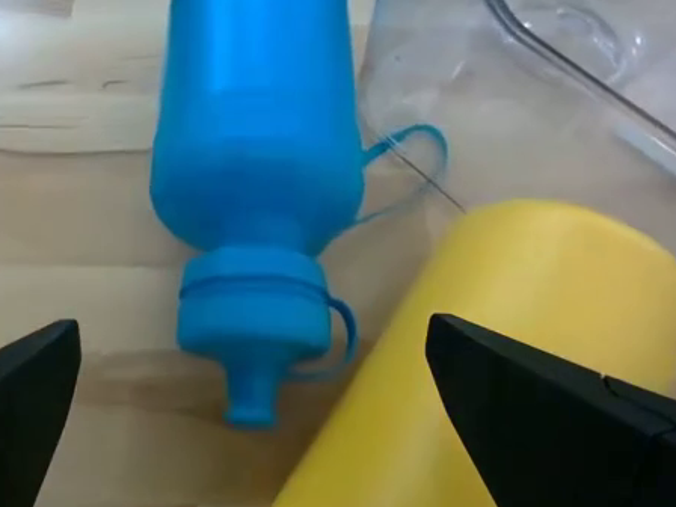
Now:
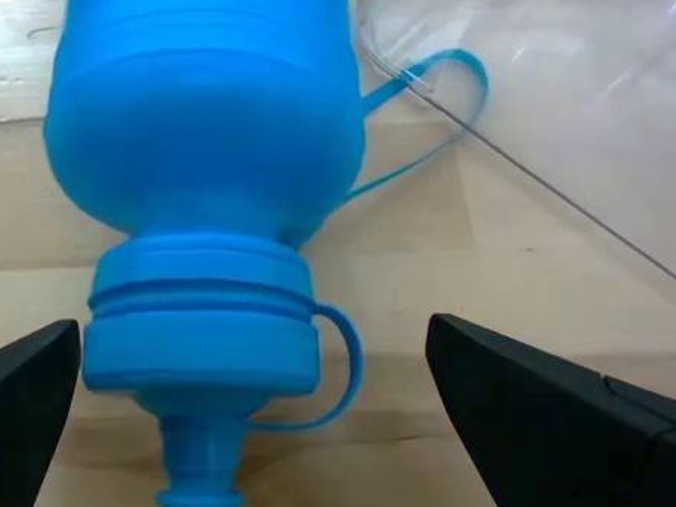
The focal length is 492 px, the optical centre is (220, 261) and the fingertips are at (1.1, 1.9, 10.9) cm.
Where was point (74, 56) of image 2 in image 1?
[173, 127]
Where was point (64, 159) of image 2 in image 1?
[163, 196]
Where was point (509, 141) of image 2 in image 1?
[461, 194]
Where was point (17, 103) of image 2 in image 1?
[94, 138]
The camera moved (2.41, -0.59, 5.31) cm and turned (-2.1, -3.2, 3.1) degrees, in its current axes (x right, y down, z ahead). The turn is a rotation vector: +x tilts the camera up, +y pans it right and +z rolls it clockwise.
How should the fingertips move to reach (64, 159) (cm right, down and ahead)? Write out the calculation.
In image 1: (163, 196)
Lens distortion: small
With the camera's turn undone = (163, 196) rotated by (2.1, 3.2, -3.1) degrees = (187, 180)
Parallax in x = 187 - 64 = 123 px
Pixels from centre = 187 - 220 = -33 px
Depth = (focal length * move right - pixels from centre * move ahead) / parallax = (492 * 2.41 - (-33) * 5.31) / 123 = (1185.72 - (-175.23)) / 123 = 1360.95 / 123 = 11.1 cm
Right of the camera = (x - centre x) * depth / focal length = (64 - 220) * 11.1 / 492 = -3.5 cm
Down from the camera = (y - centre y) * depth / focal length = (159 - 261) * 11.1 / 492 = -2.3 cm
From the fingertips = (right, down, depth) - fingertips = (-3.5, -2.3, 11.1) - (1.1, 1.9, 10.9) = (-4.6, -4.2, 0.2) cm
Between the fingers? no
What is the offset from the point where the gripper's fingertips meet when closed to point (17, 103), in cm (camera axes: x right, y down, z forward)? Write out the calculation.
In image 1: (94, 138)
Lens distortion: small
With the camera's turn undone = (94, 138) rotated by (2.1, 3.2, -3.1) degrees = (115, 127)
Parallax in x = 115 - 17 = 98 px
Pixels from centre = 115 - 220 = -105 px
Depth = (focal length * move right - pixels from centre * move ahead) / parallax = (492 * 2.41 - (-105) * 5.31) / 98 = (1185.72 - (-557.55)) / 98 = 1743.27 / 98 = 17.8 cm
Right of the camera = (x - centre x) * depth / focal length = (17 - 220) * 17.8 / 492 = -7.3 cm
Down from the camera = (y - centre y) * depth / focal length = (103 - 261) * 17.8 / 492 = -5.7 cm
From the fingertips = (right, down, depth) - fingertips = (-7.3, -5.7, 17.8) - (1.1, 1.9, 10.9) = (-8.4, -7.6, 6.9) cm
Between the fingers? no
